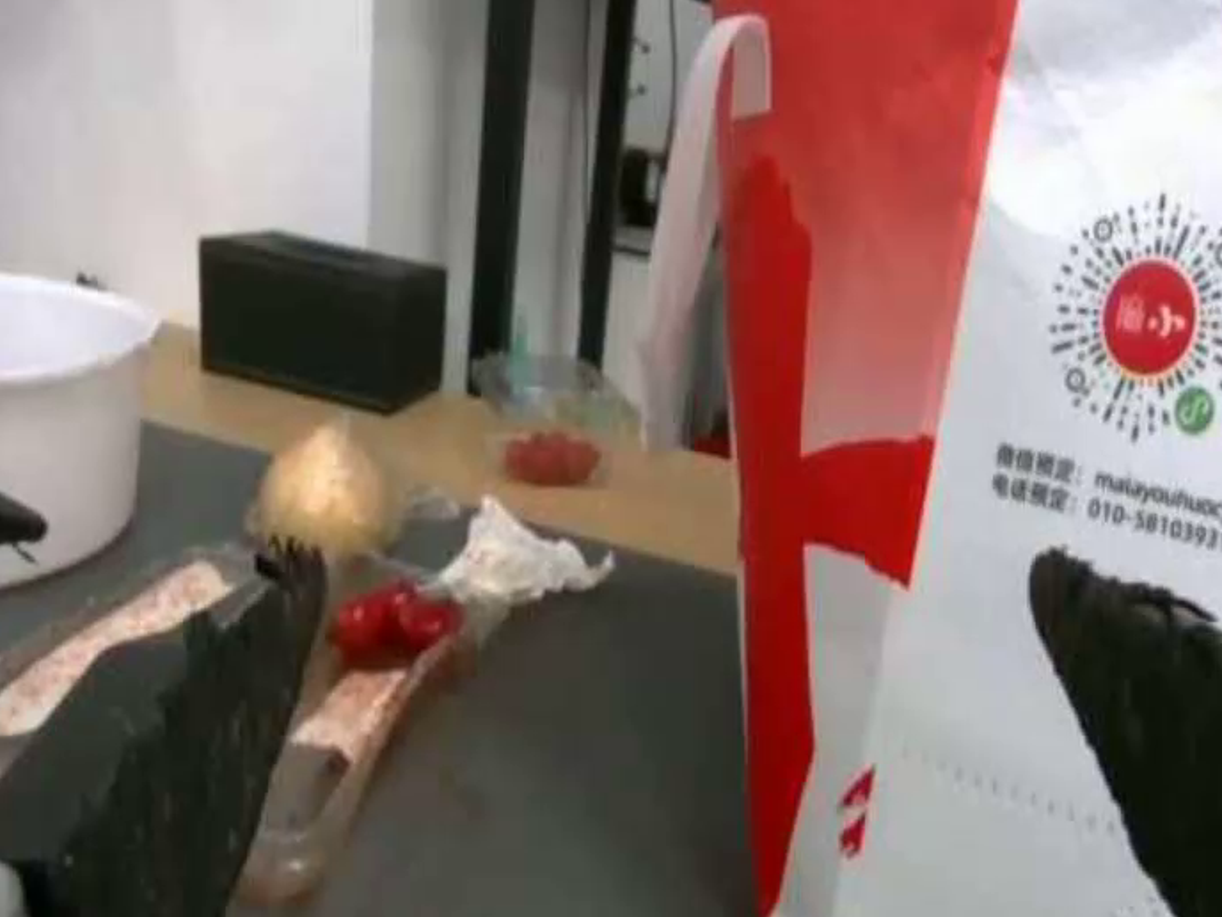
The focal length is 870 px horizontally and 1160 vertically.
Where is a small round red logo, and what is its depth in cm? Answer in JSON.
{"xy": [1153, 317], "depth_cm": 21.9}
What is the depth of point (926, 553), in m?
0.241
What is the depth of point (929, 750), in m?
0.249
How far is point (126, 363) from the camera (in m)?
0.469
